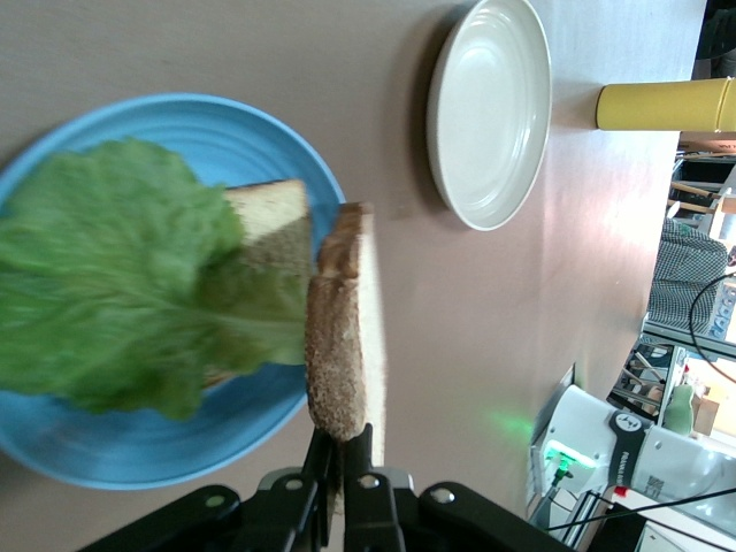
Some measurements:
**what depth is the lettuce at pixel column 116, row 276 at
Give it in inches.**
7.5 in.

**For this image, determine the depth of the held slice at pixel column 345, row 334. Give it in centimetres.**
13.8 cm.

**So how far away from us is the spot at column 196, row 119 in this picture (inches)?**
8.6 in.

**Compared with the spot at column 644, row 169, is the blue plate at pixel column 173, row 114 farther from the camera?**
No.

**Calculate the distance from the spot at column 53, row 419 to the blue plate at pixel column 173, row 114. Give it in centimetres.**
15.1 cm.

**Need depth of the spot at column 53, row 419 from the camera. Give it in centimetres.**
20.1 cm.

